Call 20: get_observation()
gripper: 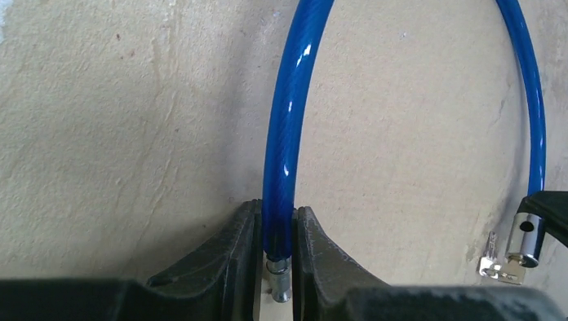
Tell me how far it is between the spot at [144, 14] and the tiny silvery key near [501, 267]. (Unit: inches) Approx. 13.9 inches.
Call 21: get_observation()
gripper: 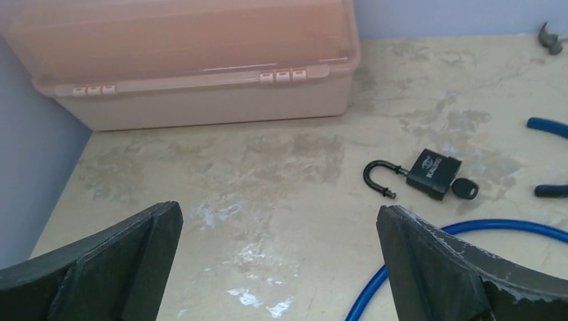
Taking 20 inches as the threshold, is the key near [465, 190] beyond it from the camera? No.
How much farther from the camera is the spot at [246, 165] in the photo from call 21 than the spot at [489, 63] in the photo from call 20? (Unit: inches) 8.7 inches.
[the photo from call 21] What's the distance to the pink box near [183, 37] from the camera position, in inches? Approx. 15.7 inches.
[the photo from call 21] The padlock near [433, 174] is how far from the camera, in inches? Approx. 16.4 inches.
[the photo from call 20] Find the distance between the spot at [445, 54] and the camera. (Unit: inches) Approx. 9.2 inches.
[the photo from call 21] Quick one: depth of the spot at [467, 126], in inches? Approx. 19.0 inches.
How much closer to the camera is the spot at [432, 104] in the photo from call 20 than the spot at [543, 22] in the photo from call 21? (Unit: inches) 12.8 inches.
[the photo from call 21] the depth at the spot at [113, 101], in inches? Approx. 19.0 inches.
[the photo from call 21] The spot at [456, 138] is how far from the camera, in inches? Approx. 18.6 inches.
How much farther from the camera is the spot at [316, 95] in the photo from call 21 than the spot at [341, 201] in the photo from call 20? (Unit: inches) 11.0 inches.
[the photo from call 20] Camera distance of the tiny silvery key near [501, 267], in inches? Approx. 12.6 inches.
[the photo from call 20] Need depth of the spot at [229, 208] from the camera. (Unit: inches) Approx. 5.9 inches.
